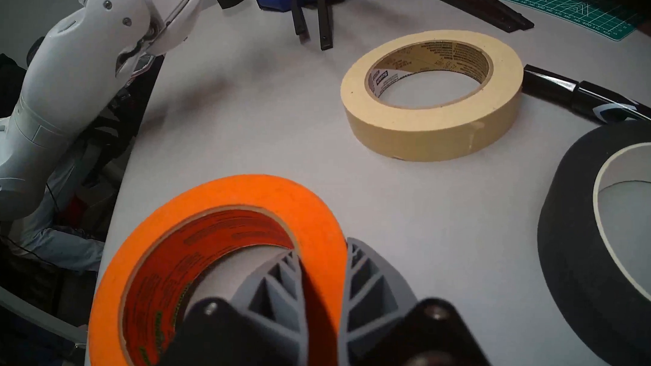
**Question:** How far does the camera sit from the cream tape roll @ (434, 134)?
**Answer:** 15 cm, roughly.

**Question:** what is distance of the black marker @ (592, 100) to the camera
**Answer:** Its depth is about 14 cm.

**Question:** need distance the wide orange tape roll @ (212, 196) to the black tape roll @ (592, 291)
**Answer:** 16 cm or so.

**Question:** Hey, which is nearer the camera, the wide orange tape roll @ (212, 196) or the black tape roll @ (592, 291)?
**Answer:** The black tape roll is closest.

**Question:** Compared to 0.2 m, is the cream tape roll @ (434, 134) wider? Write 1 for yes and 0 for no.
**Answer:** 0

